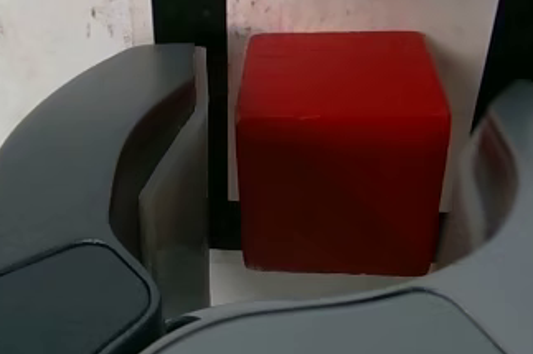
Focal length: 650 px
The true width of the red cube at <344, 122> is 4 centimetres.
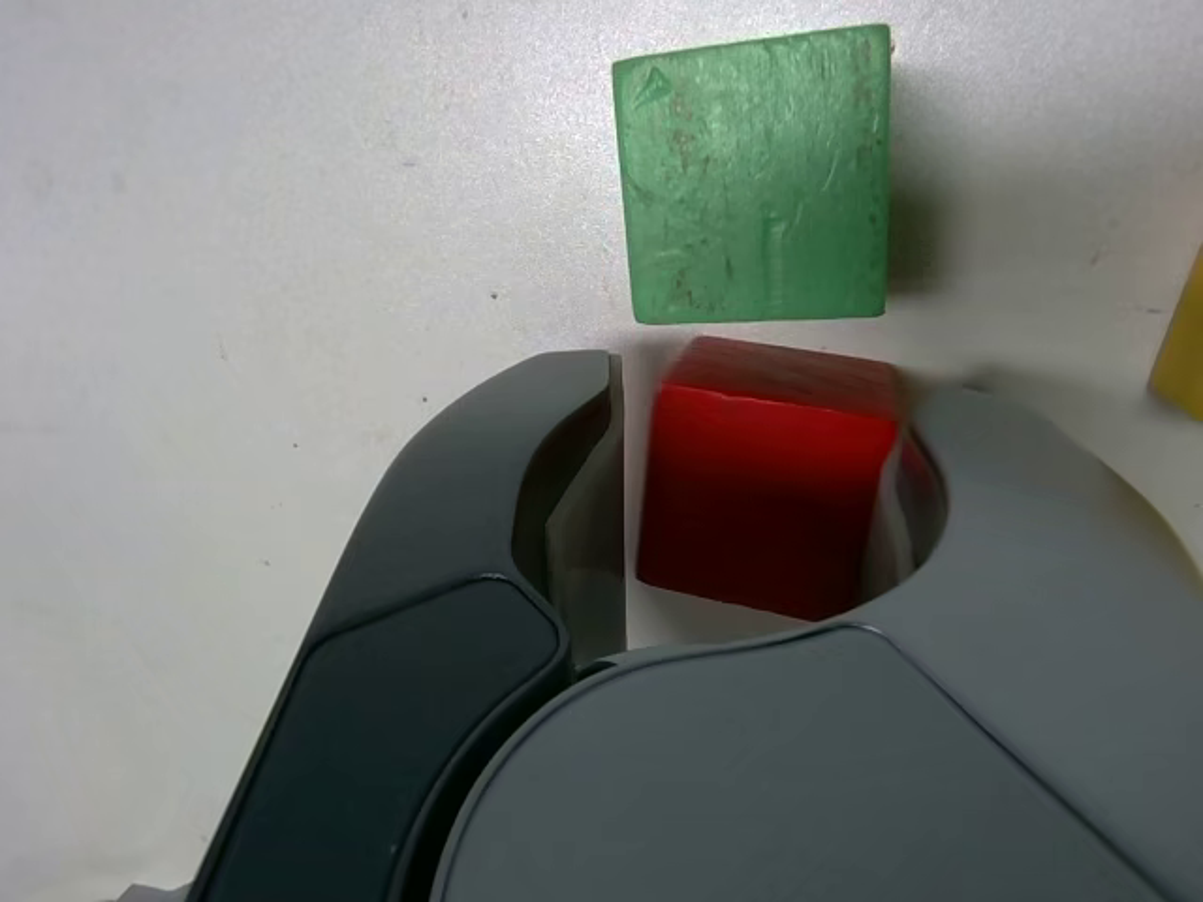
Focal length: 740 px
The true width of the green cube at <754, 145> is 4 centimetres.
